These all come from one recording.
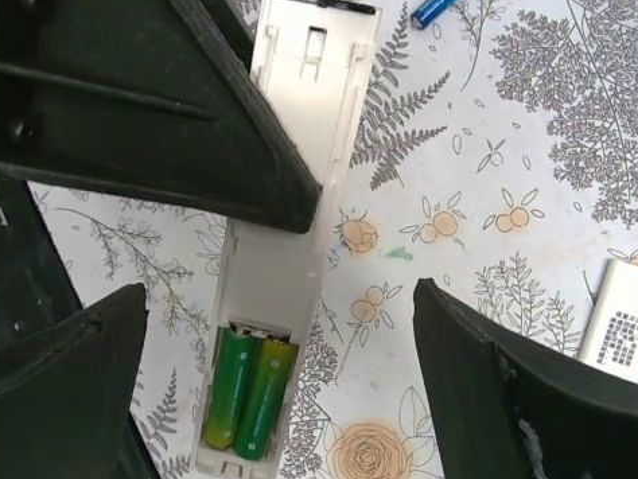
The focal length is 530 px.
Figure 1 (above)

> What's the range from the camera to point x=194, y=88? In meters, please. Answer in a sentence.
It's about 0.120 m away.
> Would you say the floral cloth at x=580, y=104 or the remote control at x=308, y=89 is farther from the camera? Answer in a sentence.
The farther one is the floral cloth.
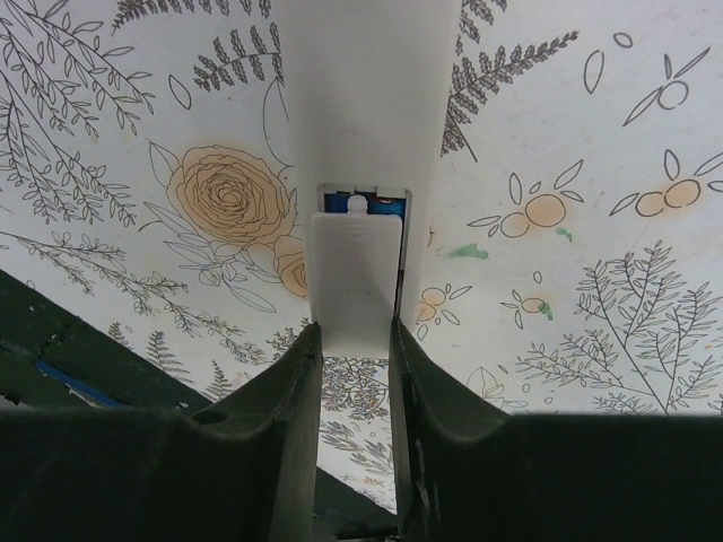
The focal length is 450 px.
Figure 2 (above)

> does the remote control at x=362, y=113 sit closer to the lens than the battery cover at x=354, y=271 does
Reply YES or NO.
YES
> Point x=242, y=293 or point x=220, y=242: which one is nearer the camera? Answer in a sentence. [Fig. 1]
Point x=242, y=293 is nearer the lens.
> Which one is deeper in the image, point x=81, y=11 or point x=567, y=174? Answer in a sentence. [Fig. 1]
Point x=567, y=174 is the more distant one.
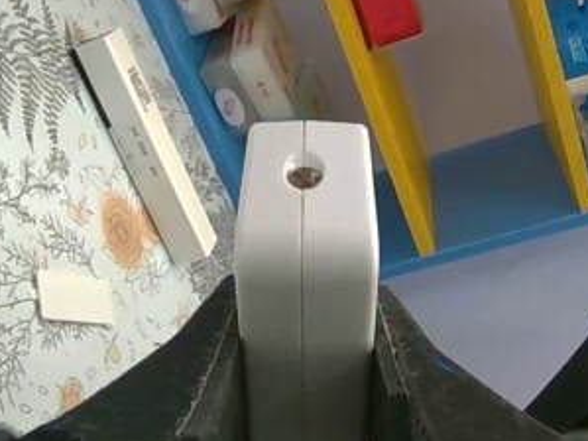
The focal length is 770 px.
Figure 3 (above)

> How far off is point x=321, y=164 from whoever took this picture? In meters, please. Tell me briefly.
Close to 0.114 m.
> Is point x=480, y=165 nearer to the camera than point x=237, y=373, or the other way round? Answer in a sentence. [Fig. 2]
It looks like point x=480, y=165 is nearer.
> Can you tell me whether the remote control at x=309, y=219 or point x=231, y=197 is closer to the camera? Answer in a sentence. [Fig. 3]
I'd say the remote control at x=309, y=219.
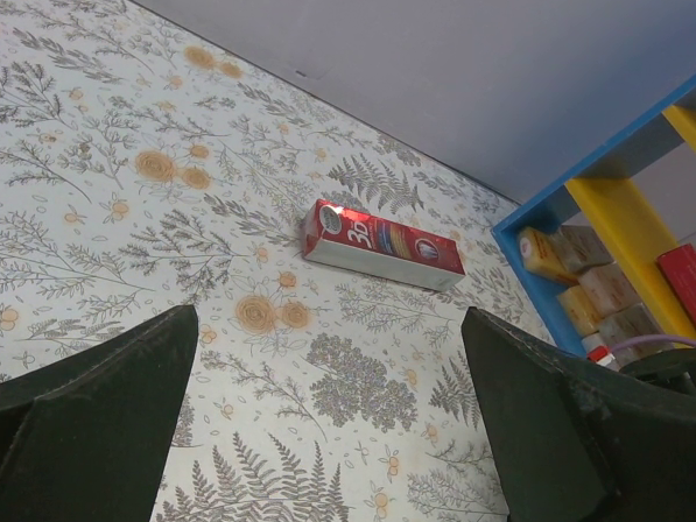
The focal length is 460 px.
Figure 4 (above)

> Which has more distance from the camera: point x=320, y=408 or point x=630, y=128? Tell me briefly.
Point x=630, y=128, I'd say.
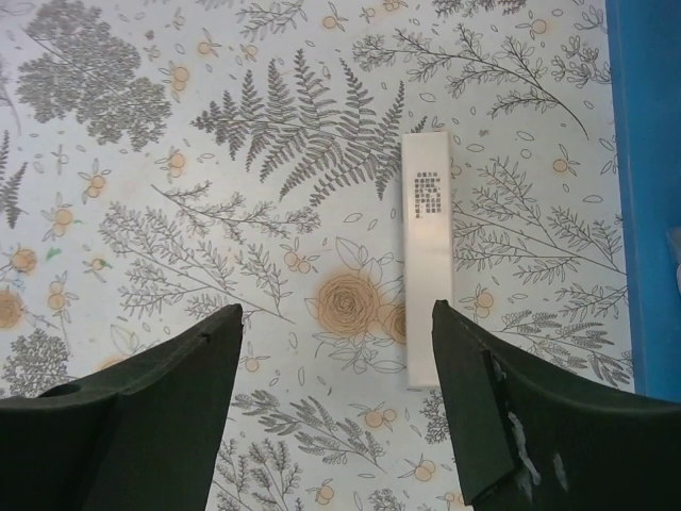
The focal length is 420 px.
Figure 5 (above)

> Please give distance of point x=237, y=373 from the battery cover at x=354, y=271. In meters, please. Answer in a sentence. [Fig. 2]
My estimate is 0.120 m.
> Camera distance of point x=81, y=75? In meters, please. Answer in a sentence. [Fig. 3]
The depth is 0.457 m.
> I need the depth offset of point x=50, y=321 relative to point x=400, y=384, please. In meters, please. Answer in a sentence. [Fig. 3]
It's 0.273 m deeper.
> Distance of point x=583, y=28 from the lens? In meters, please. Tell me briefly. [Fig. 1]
Maybe 0.269 m.
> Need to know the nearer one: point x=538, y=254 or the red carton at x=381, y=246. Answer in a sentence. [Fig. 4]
The red carton at x=381, y=246 is nearer.
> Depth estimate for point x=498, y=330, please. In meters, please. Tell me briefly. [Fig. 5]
Roughly 0.267 m.
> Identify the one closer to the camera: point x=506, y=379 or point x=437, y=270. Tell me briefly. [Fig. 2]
Looks like point x=437, y=270.
